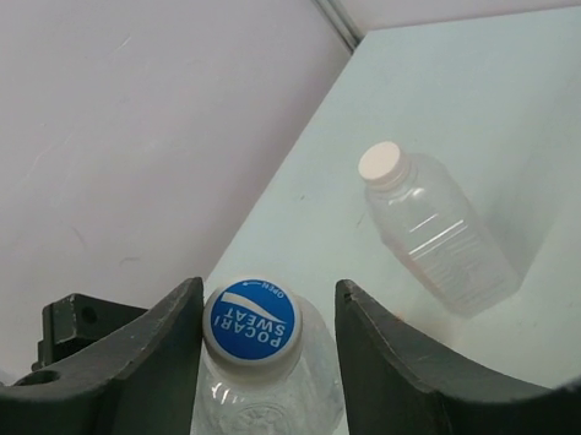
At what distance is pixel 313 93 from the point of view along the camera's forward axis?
3.224 feet

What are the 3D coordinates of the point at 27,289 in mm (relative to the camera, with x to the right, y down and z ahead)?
(-407, 112, 718)

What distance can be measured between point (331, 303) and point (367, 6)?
574 mm

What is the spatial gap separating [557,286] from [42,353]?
1.537 ft

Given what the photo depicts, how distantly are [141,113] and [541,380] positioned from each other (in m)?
0.66

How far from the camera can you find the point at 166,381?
0.315ft

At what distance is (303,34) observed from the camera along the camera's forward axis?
3.078 feet

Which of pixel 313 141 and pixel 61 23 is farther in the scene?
pixel 313 141

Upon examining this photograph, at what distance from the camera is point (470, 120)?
67.1cm

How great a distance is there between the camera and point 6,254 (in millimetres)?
690

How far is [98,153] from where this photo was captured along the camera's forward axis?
0.74 m

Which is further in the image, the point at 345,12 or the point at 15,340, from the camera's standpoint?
the point at 345,12

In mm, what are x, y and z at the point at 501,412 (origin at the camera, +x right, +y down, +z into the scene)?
(19, 18, 43)

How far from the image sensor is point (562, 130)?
57.5 centimetres

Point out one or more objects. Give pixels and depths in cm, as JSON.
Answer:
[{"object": "white cap", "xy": [380, 162], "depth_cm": 39.8}, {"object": "blue bottle cap", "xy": [251, 321], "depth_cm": 14.7}]

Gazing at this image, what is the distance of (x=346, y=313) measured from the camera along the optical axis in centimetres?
12.6

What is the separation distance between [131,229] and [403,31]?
600 millimetres

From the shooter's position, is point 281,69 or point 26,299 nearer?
point 26,299
